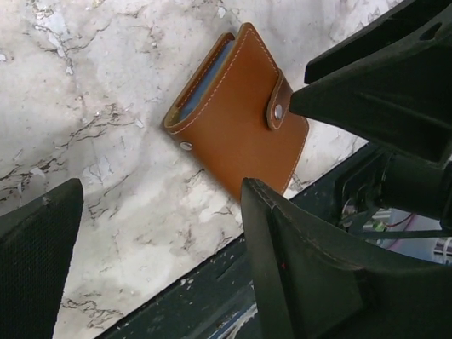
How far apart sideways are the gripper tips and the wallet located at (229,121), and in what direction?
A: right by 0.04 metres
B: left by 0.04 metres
A
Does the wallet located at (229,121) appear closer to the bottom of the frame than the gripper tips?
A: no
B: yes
A
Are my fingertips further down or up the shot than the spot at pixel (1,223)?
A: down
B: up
B
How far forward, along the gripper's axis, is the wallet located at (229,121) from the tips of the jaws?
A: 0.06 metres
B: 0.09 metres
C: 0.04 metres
A
